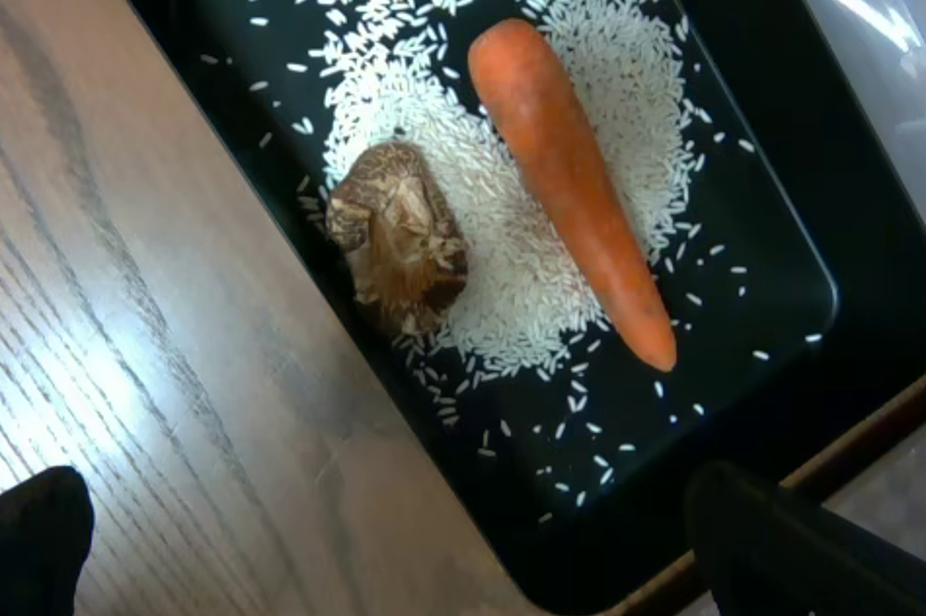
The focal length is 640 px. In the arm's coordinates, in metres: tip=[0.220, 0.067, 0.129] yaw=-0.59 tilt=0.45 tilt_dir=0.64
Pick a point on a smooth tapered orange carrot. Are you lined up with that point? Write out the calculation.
Smooth tapered orange carrot: pixel (523, 84)
Spot straight below the gripper: (328, 350)
Gap right in the image ≈ 0.062 m
Gap up in the image ≈ 0.092 m
Image right, in the arm's axes = (cos(yaw), sin(yaw)) = (cos(-0.59), sin(-0.59)) = (0.831, -0.556)
Image up, in the arm's axes = (-sin(yaw), cos(yaw)) = (0.556, 0.831)
Move = gap right × image right + gap up × image up = 0.062 × (0.831, -0.556) + 0.092 × (0.556, 0.831) = (0.103, 0.042) m
Goal = tip + move = (0.220, 0.067) + (0.103, 0.042) = (0.323, 0.109) m
Distance to move = √(0.103² + 0.042²) = 0.111 m
Lined up (within 0.02 m)? 0.111 ≥ 0.02, so no
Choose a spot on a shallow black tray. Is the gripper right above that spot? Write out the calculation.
Shallow black tray: pixel (808, 213)
Spot straight below the gripper: (328, 350)
Gap right in the image ≈ 0.190 m
Gap up in the image ≈ 0.054 m
Image right, in the arm's axes = (cos(yaw), sin(yaw)) = (cos(-0.59), sin(-0.59)) = (0.831, -0.556)
Image up, in the arm's axes = (-sin(yaw), cos(yaw)) = (0.556, 0.831)
Move = gap right × image right + gap up × image up = 0.190 × (0.831, -0.556) + 0.054 × (0.556, 0.831) = (0.188, -0.061) m
Goal = tip + move = (0.220, 0.067) + (0.188, -0.061) = (0.408, 0.006) m
Distance to move = √(0.188² + (-0.061)²) = 0.198 m
Lined up (within 0.02 m)? 0.198 ≥ 0.02, so no
